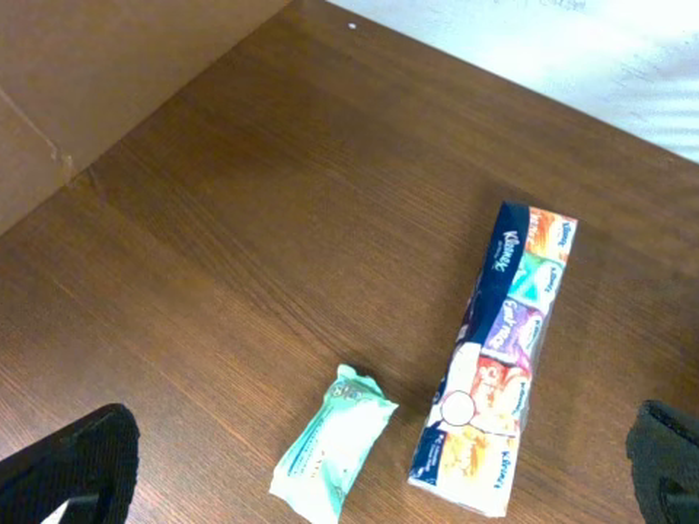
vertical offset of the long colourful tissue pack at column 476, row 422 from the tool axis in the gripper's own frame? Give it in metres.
The TCP, moving up or down in the gripper frame to center on the long colourful tissue pack at column 476, row 422, needs to go 0.195 m down.
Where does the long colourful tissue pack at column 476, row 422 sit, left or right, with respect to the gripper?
Right.
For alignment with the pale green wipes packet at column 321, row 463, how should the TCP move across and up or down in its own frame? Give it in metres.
The in-plane displacement from the gripper axis to the pale green wipes packet at column 321, row 463 amounts to 0.063 m to the left and 0.234 m down.
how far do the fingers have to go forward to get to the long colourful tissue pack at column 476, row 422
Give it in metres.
Approximately 0.199 m.
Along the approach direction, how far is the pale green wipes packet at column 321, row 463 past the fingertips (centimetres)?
The pale green wipes packet at column 321, row 463 is 19.4 cm ahead.
